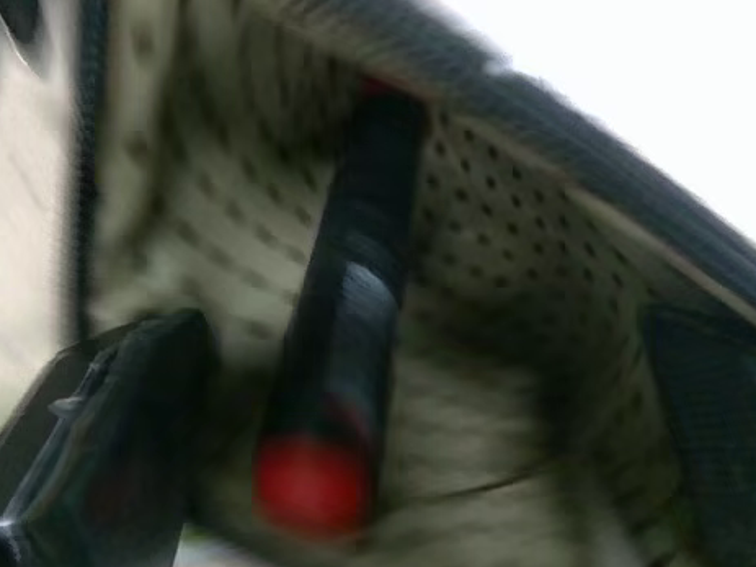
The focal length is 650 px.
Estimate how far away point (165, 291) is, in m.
0.100
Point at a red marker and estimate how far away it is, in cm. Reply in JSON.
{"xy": [342, 343], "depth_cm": 9.1}
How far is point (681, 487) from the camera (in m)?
0.084
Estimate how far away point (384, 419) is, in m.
0.090
